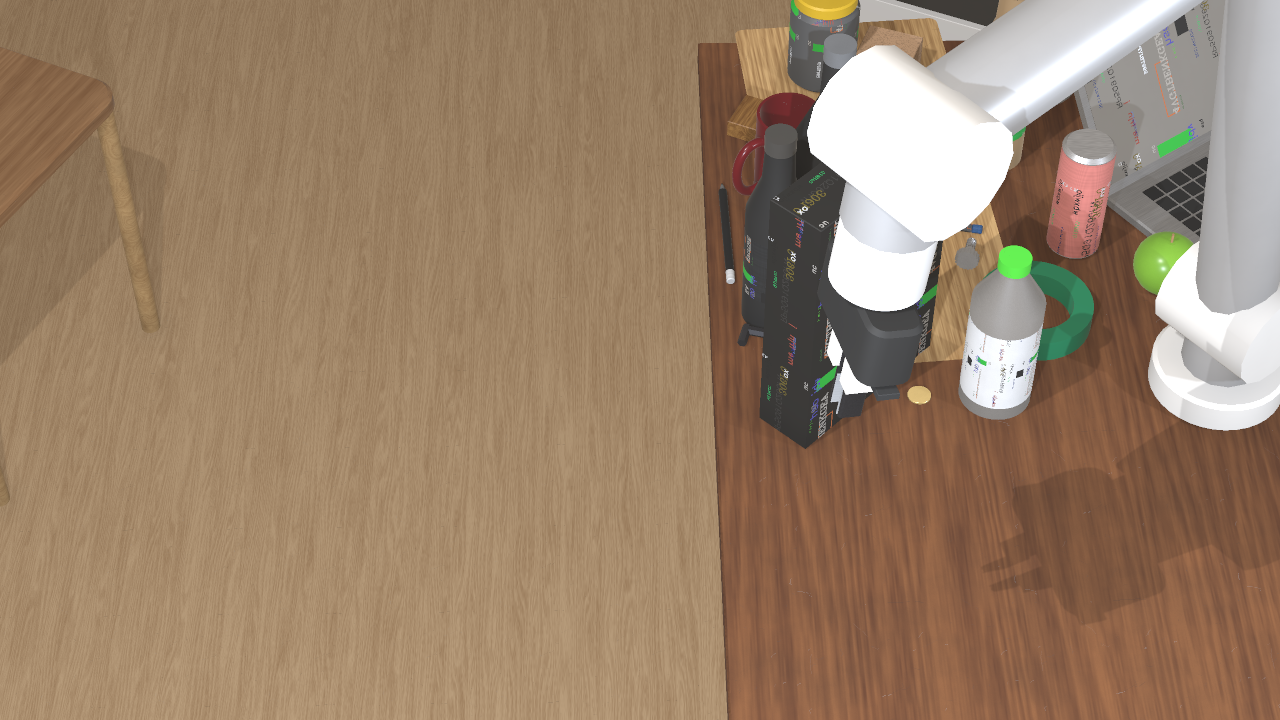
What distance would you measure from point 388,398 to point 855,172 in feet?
6.324

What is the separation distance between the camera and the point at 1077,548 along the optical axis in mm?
2106

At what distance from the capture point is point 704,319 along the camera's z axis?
3.569 meters

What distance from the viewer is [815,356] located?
2101mm

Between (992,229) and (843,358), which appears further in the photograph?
(992,229)

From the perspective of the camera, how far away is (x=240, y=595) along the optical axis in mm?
3208

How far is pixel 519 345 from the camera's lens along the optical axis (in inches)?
139.09

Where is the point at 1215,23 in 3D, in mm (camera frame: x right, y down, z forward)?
(602, -352, 2449)

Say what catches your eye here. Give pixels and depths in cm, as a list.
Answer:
- bottle (1002, 338): 213.5 cm
- can (1081, 193): 229.4 cm

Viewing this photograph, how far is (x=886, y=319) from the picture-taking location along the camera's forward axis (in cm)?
168.7

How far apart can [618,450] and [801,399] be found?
1258 millimetres

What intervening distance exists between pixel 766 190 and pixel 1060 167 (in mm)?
319

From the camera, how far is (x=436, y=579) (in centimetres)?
322.6

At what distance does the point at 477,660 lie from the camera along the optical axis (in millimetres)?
3132

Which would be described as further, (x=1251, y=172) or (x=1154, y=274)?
(x=1154, y=274)

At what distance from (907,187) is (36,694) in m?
1.893

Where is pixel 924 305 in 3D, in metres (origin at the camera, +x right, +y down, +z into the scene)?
(0.270, -0.052, 2.221)
